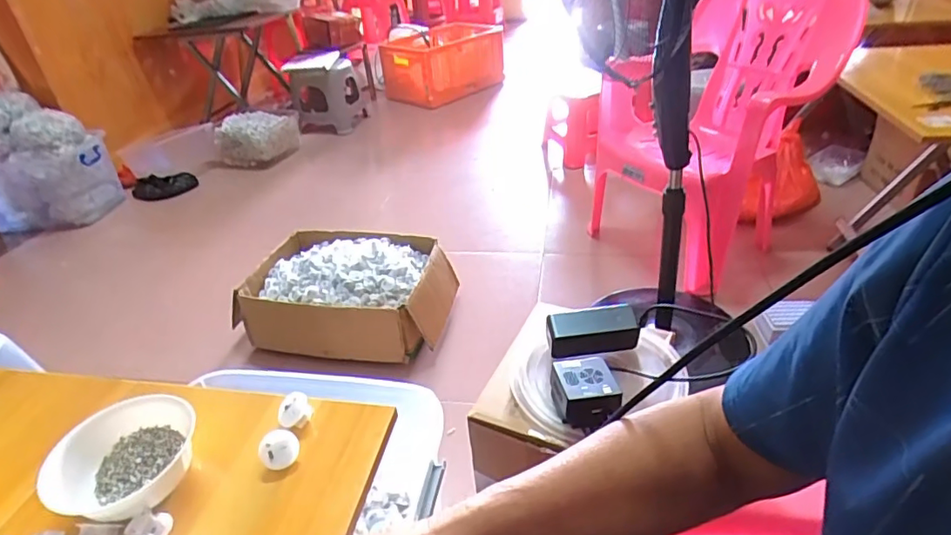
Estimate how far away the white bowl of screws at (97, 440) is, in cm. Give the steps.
Endpoints: (38, 499), (196, 423)
True span ≈ 15.3 cm
Span in the image = sqrt((196 - 38)^2 + (499 - 423)^2) = 175 px
Focal length ≈ 550 px
Distance from the camera = focal length * true span / span in the image = 550 * 15.3 / 175 = 48.1 cm
